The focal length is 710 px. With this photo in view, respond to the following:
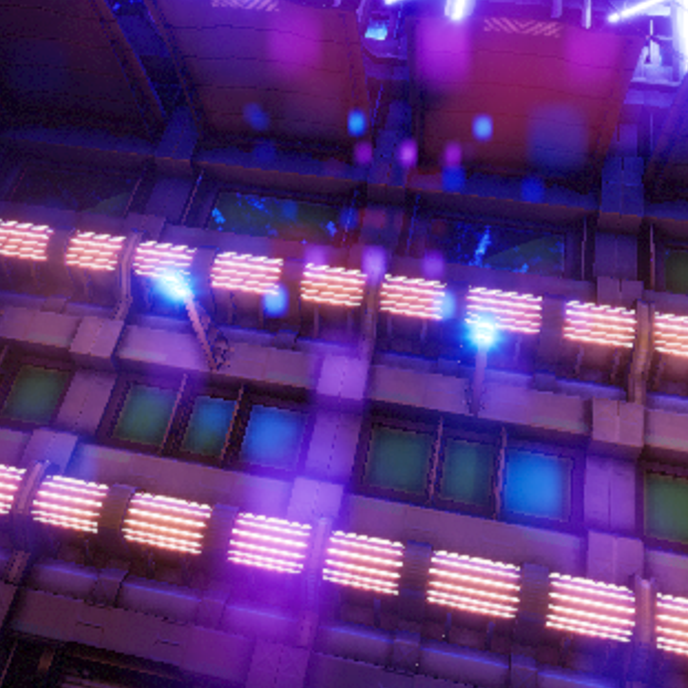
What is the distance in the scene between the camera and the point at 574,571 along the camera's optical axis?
40.1 feet

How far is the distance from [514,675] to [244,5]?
39.4ft

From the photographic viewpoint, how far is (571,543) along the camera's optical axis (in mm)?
12370

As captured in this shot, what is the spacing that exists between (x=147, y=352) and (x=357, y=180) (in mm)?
5611

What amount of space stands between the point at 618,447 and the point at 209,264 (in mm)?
8394

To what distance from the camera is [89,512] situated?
1301 centimetres

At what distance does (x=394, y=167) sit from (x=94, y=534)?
8.99 m

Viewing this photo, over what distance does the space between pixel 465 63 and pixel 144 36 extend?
9601mm

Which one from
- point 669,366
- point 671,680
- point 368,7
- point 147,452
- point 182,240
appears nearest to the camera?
point 671,680

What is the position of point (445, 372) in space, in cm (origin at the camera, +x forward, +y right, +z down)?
(1380, 199, 44)

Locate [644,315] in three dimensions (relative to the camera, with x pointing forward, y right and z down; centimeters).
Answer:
(1290, 559, -59)

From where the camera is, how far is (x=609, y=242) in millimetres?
14537

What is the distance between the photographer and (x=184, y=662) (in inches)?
495

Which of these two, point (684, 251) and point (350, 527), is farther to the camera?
point (684, 251)

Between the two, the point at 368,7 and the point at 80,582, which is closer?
the point at 80,582

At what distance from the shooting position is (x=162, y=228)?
15350 millimetres

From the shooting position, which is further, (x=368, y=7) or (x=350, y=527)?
(x=368, y=7)

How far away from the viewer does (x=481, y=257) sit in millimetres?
15100

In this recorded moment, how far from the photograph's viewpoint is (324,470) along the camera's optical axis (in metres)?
13.7

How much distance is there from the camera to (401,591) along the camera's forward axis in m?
12.0

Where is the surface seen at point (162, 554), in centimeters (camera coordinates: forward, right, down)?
(1321, -300, 336)

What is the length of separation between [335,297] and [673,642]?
7.81 m

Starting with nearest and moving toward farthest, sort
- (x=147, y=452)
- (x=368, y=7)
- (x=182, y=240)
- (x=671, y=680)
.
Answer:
(x=671, y=680)
(x=147, y=452)
(x=182, y=240)
(x=368, y=7)
